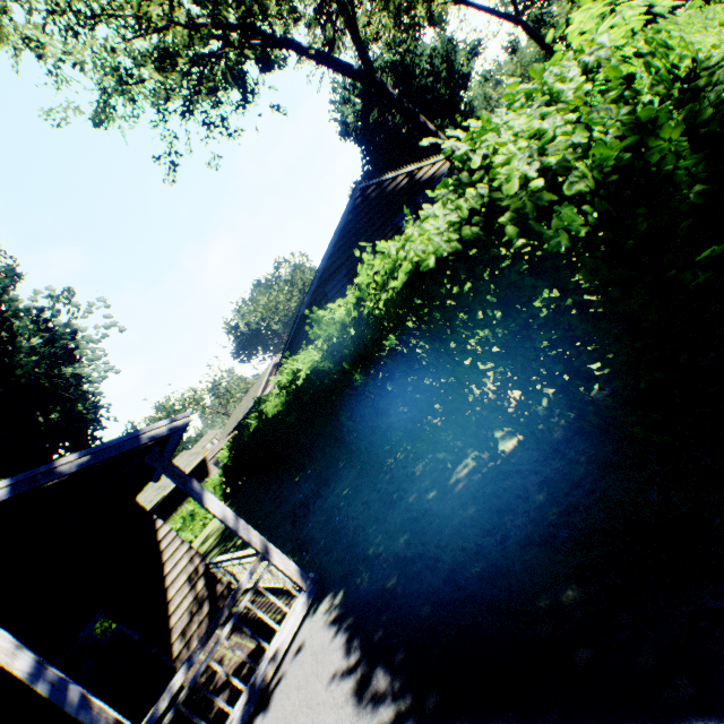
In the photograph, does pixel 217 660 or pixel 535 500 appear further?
pixel 217 660

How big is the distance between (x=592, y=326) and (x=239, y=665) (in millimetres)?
7466

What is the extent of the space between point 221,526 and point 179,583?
1389cm

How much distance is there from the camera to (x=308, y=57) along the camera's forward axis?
15344 mm

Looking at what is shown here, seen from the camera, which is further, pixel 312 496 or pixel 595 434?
pixel 312 496

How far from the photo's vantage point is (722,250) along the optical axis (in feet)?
5.79

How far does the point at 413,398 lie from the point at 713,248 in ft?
11.3

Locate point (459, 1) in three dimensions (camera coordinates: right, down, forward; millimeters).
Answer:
(7070, -26034, 26156)

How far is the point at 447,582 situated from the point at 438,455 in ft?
5.51

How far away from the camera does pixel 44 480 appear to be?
454cm

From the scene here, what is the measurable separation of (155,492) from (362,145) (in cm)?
6326

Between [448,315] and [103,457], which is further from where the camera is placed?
[103,457]

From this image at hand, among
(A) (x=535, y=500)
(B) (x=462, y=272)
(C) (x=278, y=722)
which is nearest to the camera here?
(B) (x=462, y=272)

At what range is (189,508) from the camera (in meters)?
27.7

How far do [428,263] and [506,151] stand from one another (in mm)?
747

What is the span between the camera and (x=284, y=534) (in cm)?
1015

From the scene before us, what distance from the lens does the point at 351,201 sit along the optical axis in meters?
16.2

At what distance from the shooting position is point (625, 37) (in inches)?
102

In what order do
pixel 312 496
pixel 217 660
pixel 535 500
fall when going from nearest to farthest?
pixel 535 500 < pixel 217 660 < pixel 312 496

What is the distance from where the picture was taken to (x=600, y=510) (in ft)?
10.4

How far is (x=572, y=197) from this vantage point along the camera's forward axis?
2029mm

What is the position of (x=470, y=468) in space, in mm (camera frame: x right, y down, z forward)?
(1563, 1547, 5238)

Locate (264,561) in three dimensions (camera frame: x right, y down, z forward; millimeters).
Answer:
(-1769, 3609, 6543)
